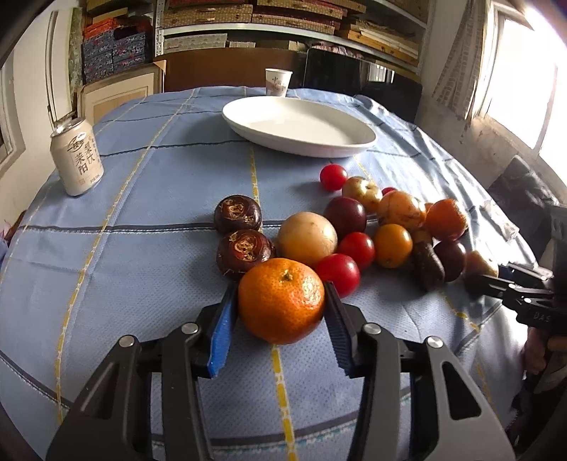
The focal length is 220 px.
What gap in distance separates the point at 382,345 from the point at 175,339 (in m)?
0.07

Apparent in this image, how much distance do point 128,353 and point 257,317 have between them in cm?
6.1

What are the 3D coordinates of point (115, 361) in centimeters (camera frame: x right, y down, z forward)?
(-5.7, 4.4, 5.0)

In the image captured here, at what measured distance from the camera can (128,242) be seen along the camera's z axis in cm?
15.8

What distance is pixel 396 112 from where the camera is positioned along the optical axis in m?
1.31

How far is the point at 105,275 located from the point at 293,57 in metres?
1.47

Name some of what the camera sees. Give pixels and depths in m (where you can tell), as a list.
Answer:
- mandarin [281,301]: 0.098 m
- paper cup [278,82]: 0.474 m
- white oval plate [284,147]: 0.251 m
- drink can [77,156]

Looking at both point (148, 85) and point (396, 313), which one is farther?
point (148, 85)

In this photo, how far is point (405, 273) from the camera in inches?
6.60

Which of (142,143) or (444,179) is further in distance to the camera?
(444,179)

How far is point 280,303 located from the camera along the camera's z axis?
9.7 cm

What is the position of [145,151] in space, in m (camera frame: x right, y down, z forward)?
(-0.200, -0.122, 0.261)

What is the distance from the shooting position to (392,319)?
13.5cm

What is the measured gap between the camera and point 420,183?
303 mm

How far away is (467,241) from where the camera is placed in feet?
0.69

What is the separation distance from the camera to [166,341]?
6.5cm

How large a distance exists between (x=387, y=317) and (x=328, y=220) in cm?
9.2

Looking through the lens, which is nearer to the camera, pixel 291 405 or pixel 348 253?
pixel 291 405
